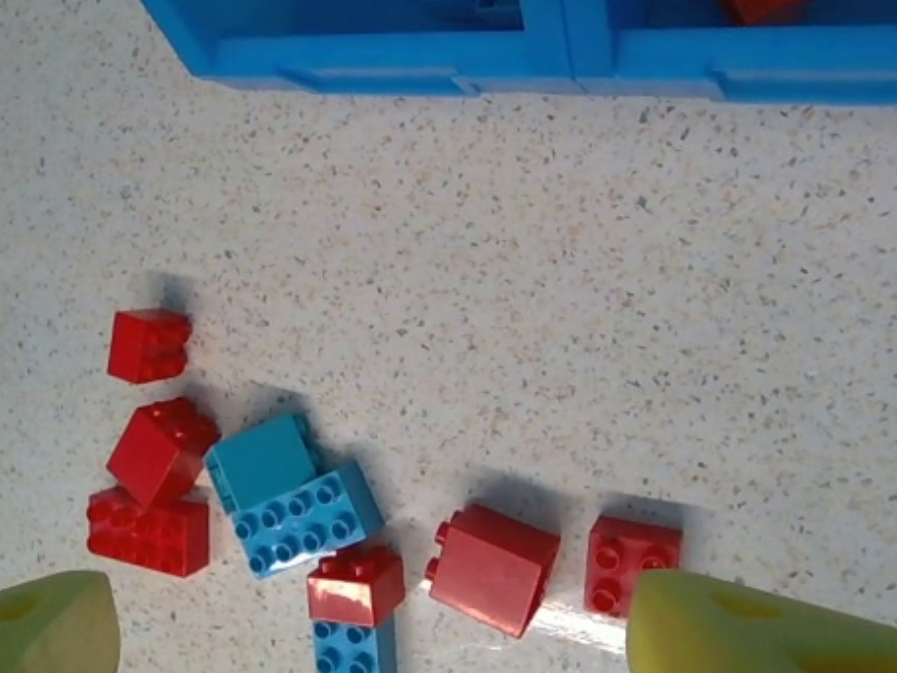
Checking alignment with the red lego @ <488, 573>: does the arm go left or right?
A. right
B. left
A
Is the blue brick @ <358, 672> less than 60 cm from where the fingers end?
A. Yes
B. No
A
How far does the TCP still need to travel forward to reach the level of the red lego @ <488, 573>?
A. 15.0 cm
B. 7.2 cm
A
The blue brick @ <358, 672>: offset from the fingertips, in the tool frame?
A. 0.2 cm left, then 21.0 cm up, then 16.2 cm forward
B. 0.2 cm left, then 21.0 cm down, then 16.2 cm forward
B
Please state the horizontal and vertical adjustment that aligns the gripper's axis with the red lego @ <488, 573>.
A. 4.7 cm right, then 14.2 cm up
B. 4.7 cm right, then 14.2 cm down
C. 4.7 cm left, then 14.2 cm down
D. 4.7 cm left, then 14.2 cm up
B
